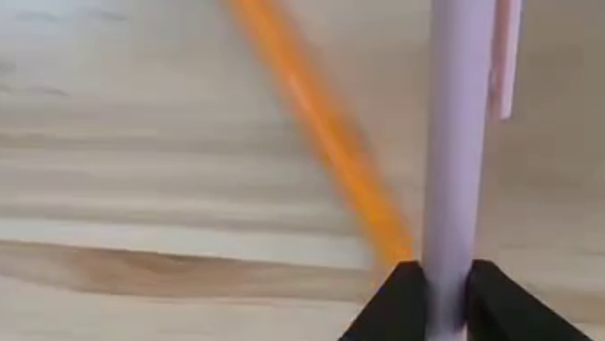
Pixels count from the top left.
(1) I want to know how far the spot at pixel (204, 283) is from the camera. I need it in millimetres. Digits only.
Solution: 162
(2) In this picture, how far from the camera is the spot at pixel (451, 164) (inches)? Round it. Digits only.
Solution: 3
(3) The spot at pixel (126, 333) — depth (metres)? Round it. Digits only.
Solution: 0.18
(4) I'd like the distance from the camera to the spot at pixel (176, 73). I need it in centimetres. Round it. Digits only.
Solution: 14
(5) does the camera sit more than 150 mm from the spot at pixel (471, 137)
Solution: no
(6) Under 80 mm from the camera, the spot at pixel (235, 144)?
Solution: no
